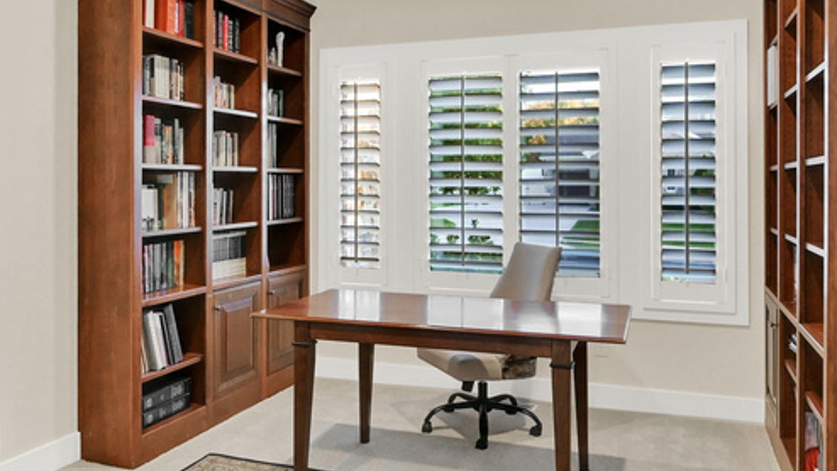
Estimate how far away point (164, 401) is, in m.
3.770
